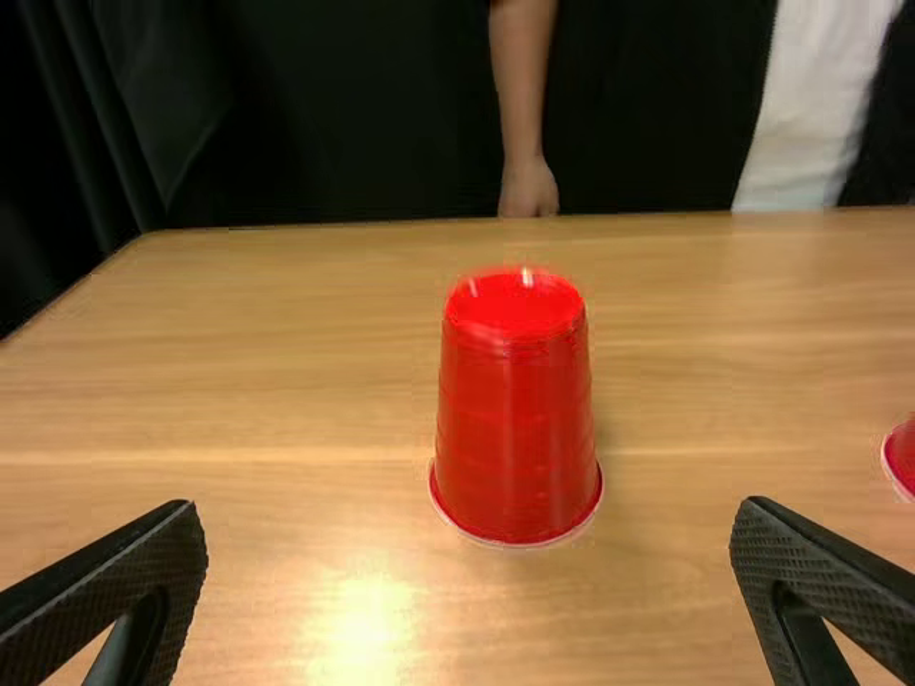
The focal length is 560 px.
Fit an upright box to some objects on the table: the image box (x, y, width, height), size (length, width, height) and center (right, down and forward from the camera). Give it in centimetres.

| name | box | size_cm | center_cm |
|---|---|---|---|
| red plastic cup | [430, 269, 172, 277] | [7.2, 6.8, 11.3] | [2.6, 3.7, 26.6] |

